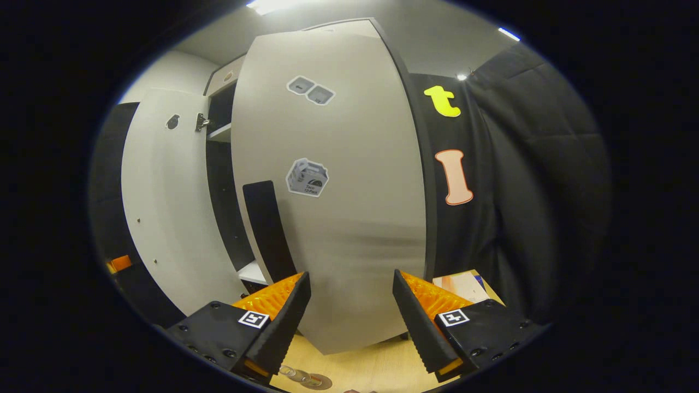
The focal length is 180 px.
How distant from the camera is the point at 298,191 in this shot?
0.27m

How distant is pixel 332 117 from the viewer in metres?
0.24

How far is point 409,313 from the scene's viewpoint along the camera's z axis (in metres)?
0.09

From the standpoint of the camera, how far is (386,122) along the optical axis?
23.4 cm

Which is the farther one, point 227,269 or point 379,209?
point 227,269

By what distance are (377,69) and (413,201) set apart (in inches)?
10.29

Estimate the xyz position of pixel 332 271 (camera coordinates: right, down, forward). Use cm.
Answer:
(-3.3, 14.4, 28.8)

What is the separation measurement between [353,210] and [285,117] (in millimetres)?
207

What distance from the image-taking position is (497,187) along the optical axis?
695 mm

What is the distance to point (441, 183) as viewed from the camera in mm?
769

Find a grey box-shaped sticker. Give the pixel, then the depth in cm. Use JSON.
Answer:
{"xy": [307, 177], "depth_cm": 26.0}

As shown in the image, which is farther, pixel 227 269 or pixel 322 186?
pixel 227 269

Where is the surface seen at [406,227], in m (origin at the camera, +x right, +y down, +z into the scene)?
(0.088, 0.049, 0.263)

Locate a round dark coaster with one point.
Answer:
[317, 382]

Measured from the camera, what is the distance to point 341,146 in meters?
0.25

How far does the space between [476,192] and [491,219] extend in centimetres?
19.2

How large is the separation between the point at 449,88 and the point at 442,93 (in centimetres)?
10.2

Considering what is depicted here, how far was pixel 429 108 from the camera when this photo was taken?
78.4cm

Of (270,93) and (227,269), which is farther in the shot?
(227,269)
